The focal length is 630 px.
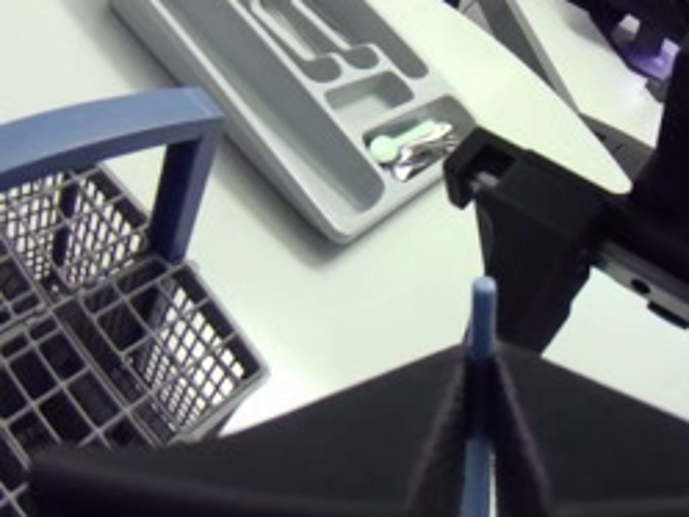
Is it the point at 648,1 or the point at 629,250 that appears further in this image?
the point at 648,1

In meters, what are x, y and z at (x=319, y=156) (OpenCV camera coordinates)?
(-0.023, -0.089, 0.544)

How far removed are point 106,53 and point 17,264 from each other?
1.099ft

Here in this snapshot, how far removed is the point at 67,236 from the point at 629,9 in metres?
1.195

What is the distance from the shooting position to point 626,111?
3.398 feet

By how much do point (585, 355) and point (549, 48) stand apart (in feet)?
2.267

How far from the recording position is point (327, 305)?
1.502ft

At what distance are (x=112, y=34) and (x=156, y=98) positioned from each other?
0.394 metres

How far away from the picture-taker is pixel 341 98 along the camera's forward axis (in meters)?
0.576

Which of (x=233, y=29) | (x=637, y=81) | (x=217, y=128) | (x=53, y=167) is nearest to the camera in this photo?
(x=53, y=167)

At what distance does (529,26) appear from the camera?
3.521 feet

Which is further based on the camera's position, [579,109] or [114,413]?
[579,109]

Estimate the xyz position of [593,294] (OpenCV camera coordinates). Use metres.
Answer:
(0.259, 0.041, 0.621)

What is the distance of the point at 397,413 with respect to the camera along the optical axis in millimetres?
68

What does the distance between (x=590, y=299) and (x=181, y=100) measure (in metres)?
0.524

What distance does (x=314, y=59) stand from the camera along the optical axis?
58.7 cm

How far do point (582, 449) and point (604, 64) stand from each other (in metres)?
1.270

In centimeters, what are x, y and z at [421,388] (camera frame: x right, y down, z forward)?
(0.9, 1.6, 7.8)

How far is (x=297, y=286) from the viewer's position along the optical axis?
18.02 inches

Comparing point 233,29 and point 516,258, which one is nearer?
point 516,258

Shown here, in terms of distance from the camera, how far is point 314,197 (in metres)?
0.466

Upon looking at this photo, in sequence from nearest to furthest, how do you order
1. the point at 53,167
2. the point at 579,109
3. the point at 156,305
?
the point at 53,167, the point at 156,305, the point at 579,109

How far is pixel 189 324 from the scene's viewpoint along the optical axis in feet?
0.867
